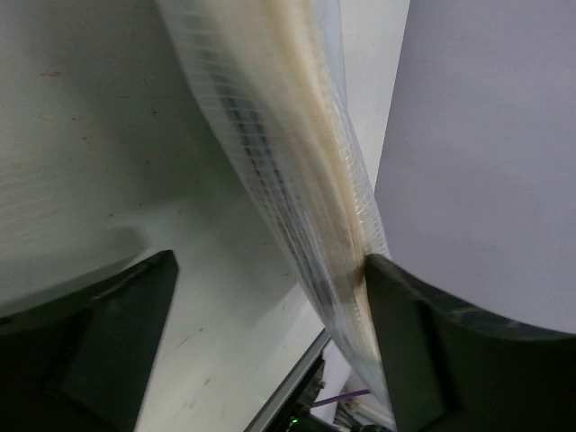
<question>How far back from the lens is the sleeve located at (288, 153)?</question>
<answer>12.2 centimetres</answer>
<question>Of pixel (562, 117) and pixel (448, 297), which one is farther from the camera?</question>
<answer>pixel (562, 117)</answer>
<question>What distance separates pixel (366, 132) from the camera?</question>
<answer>38.5 centimetres</answer>
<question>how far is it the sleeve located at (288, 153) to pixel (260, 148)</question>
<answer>1.0 centimetres</answer>
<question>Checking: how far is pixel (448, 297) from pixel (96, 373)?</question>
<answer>9.4 centimetres</answer>
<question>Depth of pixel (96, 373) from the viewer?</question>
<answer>8.8 centimetres</answer>
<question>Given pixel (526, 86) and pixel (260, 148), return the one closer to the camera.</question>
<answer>pixel (260, 148)</answer>
